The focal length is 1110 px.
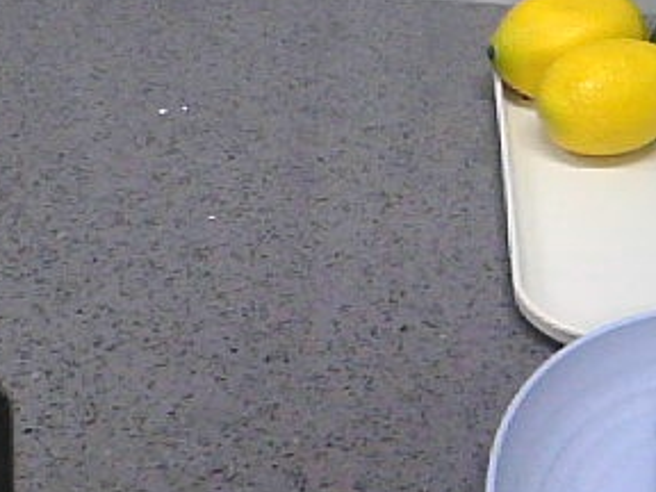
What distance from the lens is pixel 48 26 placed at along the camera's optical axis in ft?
2.199

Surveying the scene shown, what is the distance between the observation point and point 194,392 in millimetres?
415

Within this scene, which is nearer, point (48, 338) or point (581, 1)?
point (48, 338)

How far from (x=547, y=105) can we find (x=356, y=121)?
4.04 inches

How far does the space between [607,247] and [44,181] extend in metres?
0.262

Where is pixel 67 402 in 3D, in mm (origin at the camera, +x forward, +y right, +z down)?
(409, -93, 55)

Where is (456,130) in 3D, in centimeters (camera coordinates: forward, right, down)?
(58.3, 6.8, -6.1)

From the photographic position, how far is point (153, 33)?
0.668 metres

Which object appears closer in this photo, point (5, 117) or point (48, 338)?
point (48, 338)

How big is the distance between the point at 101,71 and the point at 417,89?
0.177 m

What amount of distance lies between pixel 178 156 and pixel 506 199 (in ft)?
0.539

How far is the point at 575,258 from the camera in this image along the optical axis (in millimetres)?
490

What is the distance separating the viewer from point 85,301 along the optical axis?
17.94 inches

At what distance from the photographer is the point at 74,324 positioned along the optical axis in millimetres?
445

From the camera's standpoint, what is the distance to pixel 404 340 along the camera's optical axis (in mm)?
443

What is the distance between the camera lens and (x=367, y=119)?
1.941 ft

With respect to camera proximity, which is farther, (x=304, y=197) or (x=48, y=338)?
(x=304, y=197)

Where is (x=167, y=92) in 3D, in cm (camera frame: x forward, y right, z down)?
(60.6, -8.7, -8.4)

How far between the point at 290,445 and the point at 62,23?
37.5 centimetres

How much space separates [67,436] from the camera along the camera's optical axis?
39.6cm

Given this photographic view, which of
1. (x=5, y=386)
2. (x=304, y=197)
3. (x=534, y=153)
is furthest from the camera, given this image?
(x=534, y=153)

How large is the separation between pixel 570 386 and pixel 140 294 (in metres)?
0.178

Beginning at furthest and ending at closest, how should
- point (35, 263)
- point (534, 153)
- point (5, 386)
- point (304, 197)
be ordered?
point (534, 153) > point (304, 197) > point (35, 263) > point (5, 386)
